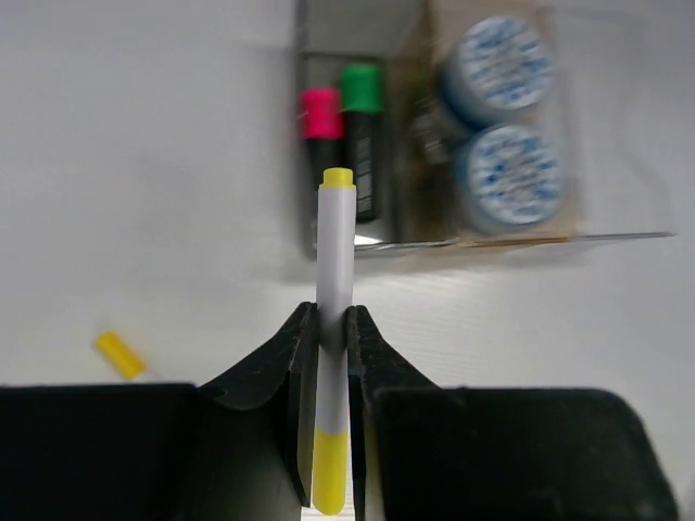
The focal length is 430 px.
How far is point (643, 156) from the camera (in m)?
0.368
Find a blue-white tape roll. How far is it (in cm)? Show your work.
Location: (507, 170)
Edge pixels: (496, 126), (522, 230)
Apparent size = sqrt((522 - 496)^2 + (230 - 126)^2) = 107 px
Actual size: about 6.2 cm
Distance from the camera = focal length * actual size / apparent size = 430 * 6.2 / 107 = 24.9 cm
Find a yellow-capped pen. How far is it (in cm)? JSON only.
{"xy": [337, 192], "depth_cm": 13.9}
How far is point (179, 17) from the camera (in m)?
0.279
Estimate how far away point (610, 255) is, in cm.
34.5
